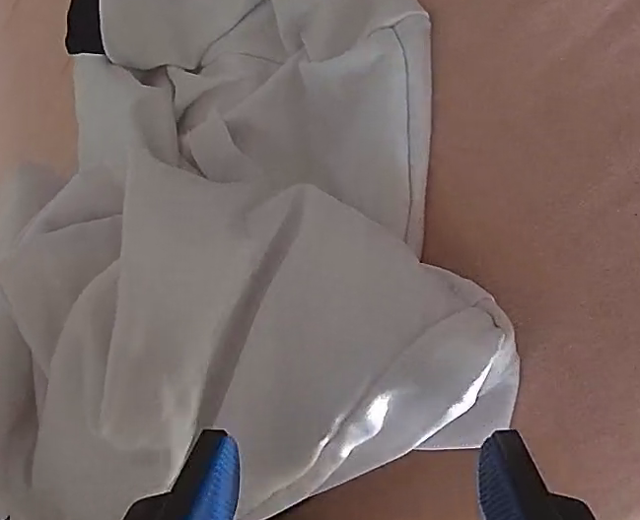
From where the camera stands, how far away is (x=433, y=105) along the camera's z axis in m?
0.158

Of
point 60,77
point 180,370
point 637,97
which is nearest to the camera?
point 637,97

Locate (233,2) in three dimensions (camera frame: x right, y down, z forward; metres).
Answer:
(-0.030, -0.085, 0.189)

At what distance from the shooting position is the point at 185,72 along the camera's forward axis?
198 millimetres

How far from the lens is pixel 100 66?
0.207 meters

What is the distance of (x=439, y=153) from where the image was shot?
0.156m

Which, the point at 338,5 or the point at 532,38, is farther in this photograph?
the point at 338,5

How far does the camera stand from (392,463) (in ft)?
0.551

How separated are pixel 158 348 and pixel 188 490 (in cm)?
5.3

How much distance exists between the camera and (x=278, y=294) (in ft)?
0.462

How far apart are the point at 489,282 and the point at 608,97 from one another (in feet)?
0.174

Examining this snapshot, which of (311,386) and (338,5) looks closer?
(311,386)

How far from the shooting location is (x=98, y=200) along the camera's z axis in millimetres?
193

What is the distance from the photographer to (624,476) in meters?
0.118

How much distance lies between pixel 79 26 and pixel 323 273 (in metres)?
0.149

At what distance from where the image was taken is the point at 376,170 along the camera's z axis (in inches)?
6.38

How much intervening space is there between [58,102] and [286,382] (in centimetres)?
32.6

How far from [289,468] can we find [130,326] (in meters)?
0.052

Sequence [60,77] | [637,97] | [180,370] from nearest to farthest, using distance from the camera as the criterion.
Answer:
1. [637,97]
2. [180,370]
3. [60,77]

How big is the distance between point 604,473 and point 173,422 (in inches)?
4.00

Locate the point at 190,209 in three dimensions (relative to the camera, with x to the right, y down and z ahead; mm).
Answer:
(-33, -13, 155)

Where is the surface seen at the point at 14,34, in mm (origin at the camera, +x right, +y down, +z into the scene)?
(-287, -211, 491)

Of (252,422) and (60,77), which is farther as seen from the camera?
(60,77)
